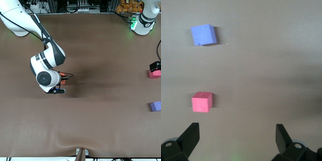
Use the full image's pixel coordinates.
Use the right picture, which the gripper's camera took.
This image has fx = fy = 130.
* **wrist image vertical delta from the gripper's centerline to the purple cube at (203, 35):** 191 mm up
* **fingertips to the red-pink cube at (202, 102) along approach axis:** 321 mm
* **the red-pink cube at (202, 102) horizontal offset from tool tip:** 155 mm left
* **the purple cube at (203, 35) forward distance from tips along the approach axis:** 272 mm
